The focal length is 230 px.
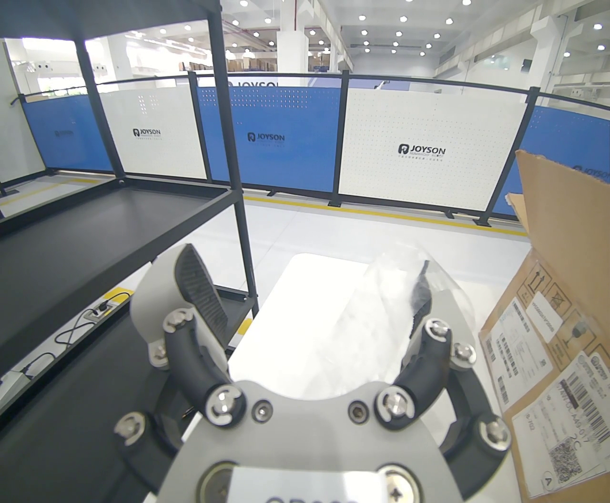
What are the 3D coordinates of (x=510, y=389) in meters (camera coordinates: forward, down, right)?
(0.248, 0.162, 0.234)

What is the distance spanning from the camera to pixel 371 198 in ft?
7.737

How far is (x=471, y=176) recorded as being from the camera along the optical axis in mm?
2047

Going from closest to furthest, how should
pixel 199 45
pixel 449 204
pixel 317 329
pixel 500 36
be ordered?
pixel 317 329
pixel 449 204
pixel 500 36
pixel 199 45

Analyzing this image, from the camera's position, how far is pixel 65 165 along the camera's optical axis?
2.911m

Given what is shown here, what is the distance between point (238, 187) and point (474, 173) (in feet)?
7.602

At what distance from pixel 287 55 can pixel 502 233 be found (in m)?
3.995

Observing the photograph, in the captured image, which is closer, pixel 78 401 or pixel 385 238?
pixel 78 401

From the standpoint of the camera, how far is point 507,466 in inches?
7.96

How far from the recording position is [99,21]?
1.180ft

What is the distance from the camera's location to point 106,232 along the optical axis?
0.393m

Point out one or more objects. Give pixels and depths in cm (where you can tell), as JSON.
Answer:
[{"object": "black metal shelf rack", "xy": [119, 215], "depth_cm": 45.2}, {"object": "clear plastic wrap", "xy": [381, 295]}]

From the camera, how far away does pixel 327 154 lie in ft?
7.255

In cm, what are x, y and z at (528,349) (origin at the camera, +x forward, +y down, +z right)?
(23.3, 10.7, 23.9)

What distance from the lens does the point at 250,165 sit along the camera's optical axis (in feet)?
7.961

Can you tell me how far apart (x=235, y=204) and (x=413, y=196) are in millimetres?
2146

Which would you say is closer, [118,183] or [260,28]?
[118,183]

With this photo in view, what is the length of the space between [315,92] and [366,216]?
47.39 inches
